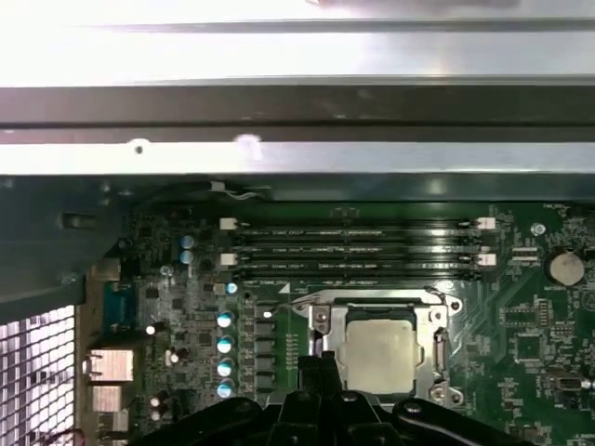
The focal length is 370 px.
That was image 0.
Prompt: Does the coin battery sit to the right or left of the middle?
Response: right

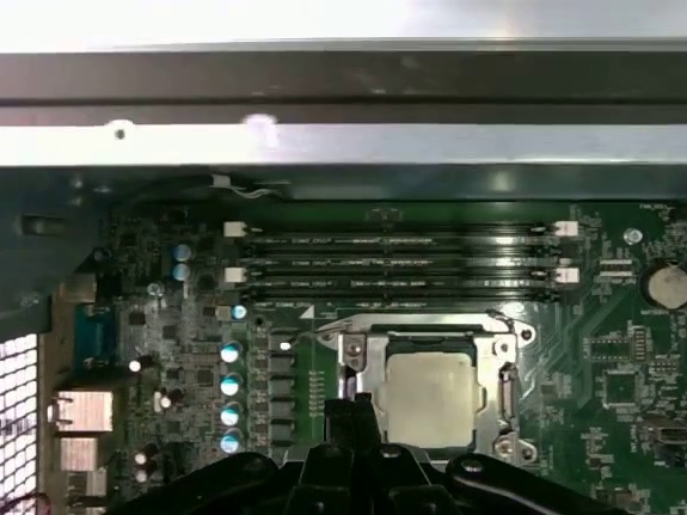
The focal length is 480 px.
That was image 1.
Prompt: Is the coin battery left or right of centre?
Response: right

